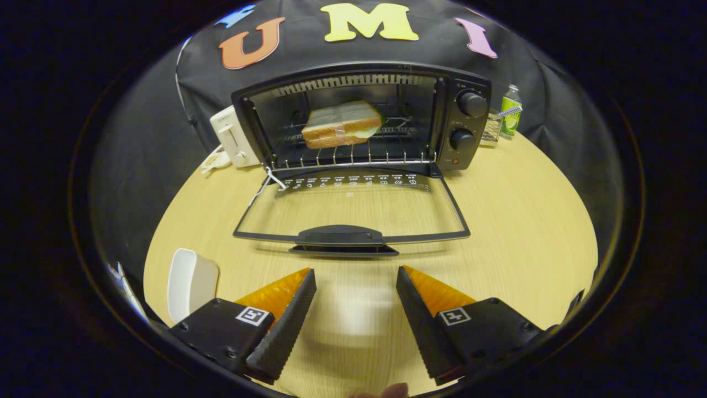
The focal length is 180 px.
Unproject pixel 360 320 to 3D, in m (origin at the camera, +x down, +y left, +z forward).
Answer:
(0.123, -0.002, 0.139)

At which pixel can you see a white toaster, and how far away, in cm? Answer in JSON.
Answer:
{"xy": [232, 135], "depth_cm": 24.4}

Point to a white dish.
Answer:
(190, 282)

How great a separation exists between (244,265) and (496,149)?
20.26 inches

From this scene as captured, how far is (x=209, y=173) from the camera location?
0.35 metres

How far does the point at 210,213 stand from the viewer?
0.825ft

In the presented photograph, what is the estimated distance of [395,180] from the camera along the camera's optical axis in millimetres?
253

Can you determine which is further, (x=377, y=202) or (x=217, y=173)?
(x=217, y=173)

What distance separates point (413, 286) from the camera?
11.1 cm

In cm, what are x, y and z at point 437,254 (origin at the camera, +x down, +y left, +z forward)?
(5.9, -8.7, 17.7)

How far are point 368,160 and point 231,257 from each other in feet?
0.81

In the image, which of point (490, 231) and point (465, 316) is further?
point (490, 231)

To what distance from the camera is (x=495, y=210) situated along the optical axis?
7.78 inches

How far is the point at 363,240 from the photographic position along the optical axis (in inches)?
6.31

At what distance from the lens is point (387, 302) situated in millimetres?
149

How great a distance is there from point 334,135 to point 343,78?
8.6cm

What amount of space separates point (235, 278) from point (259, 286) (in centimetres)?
4.1

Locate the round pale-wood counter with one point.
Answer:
(513, 221)

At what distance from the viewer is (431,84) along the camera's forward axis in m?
0.15

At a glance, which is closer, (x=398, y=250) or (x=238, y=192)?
(x=398, y=250)

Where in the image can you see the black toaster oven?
[362,119]
